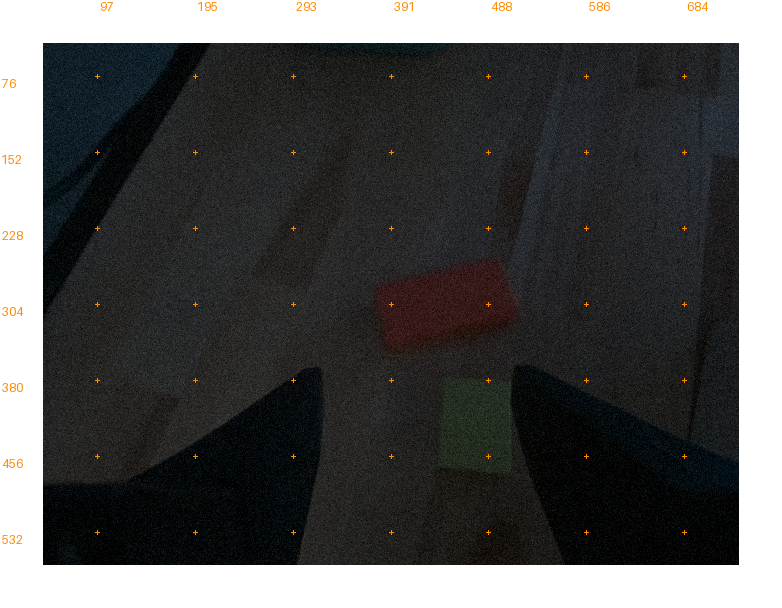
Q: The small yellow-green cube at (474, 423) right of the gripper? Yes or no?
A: yes
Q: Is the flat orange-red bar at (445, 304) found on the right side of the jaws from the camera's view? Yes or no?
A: yes
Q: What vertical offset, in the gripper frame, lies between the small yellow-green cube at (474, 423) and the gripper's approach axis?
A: down by 5.6 centimeters
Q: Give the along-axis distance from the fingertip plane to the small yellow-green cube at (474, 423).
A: ~6.5 centimeters
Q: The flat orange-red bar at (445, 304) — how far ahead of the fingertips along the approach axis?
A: ~10.4 centimeters
